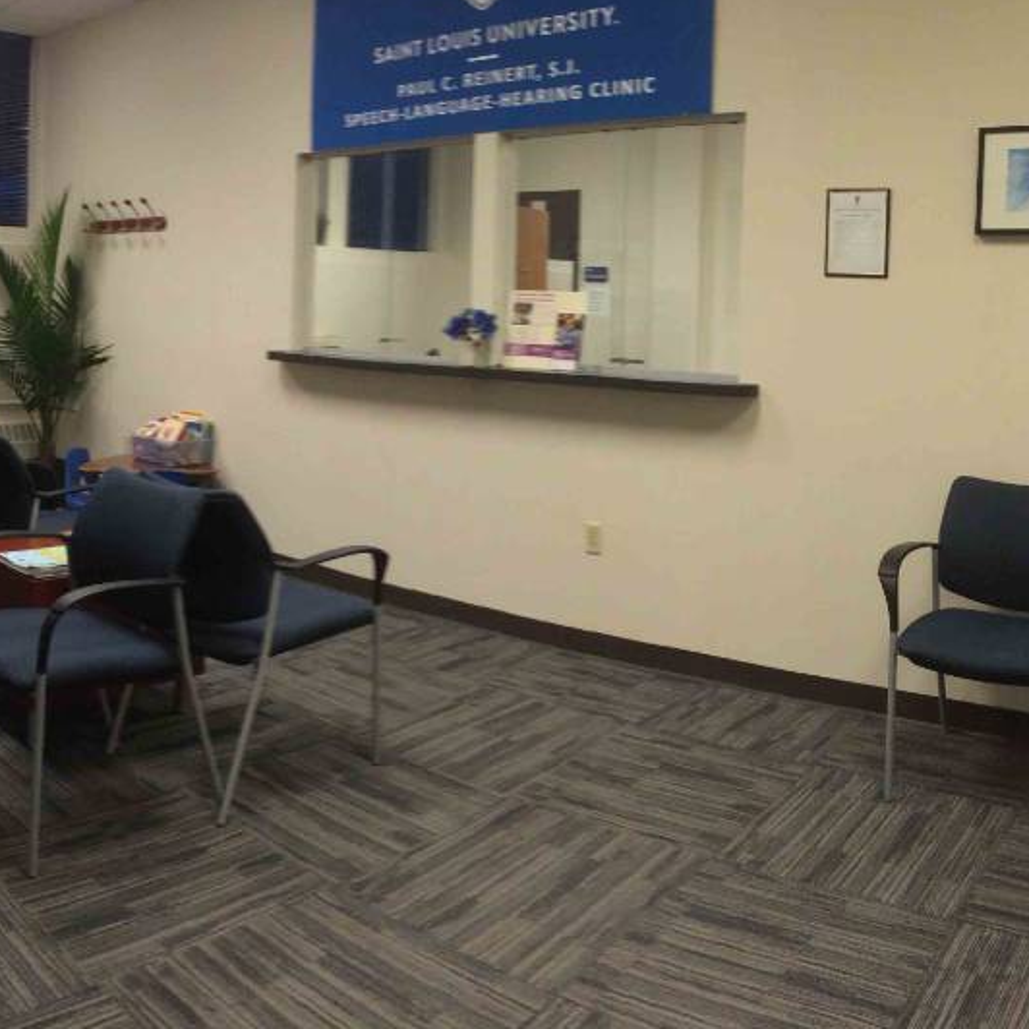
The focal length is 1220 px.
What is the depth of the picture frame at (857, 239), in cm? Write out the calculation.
Endpoints: (857, 188), (857, 279)
Actual span ≈ 29.6 cm
Apparent span = 279 − 188 = 91 px
Depth = focal length × actual span ÷ apparent span = 1220 × 29.6 ÷ 91 = 396.8 cm
